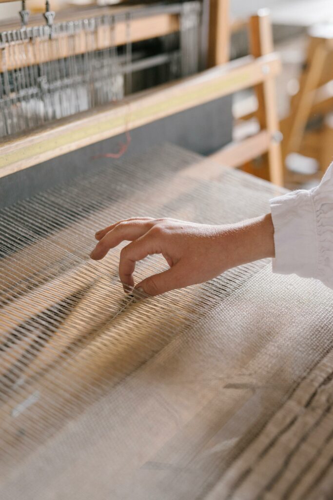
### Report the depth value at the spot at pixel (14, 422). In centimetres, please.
The depth is 84.2 cm.

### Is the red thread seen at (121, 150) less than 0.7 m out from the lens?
No.

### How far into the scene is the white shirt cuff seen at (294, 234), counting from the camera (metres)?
It's 0.958 m away.

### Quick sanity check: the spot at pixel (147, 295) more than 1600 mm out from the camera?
No.

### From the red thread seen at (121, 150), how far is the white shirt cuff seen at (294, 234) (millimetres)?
That's roughly 414 mm.

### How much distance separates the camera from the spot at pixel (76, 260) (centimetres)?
Close to 104.1 cm.

